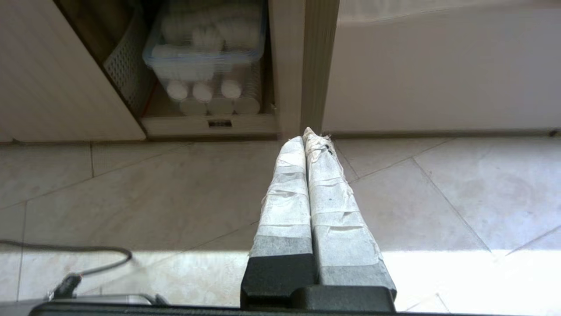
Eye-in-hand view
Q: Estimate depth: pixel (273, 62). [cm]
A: 65.6 centimeters or so.
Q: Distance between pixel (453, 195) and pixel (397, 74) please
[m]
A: Roughly 0.386 meters in a straight line.
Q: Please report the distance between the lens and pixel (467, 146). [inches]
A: Maybe 34.8 inches.
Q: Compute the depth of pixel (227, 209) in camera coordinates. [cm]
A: The depth is 79.4 centimeters.
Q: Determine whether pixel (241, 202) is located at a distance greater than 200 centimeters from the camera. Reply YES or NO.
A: NO
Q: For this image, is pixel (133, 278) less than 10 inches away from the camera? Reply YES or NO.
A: NO
